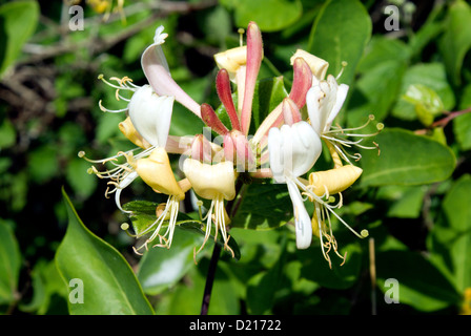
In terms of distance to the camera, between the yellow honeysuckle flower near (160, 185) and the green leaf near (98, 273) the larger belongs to the green leaf.
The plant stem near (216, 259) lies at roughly sixteen centimetres from the camera.
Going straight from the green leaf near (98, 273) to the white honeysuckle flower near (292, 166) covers six centimetres.
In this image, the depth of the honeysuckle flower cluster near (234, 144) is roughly fourteen centimetres.
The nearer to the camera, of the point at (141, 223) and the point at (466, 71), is the point at (141, 223).
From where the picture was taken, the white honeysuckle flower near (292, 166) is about fourteen centimetres away.
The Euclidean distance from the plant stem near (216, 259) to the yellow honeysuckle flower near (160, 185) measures three centimetres.
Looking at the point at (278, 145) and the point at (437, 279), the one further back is the point at (437, 279).
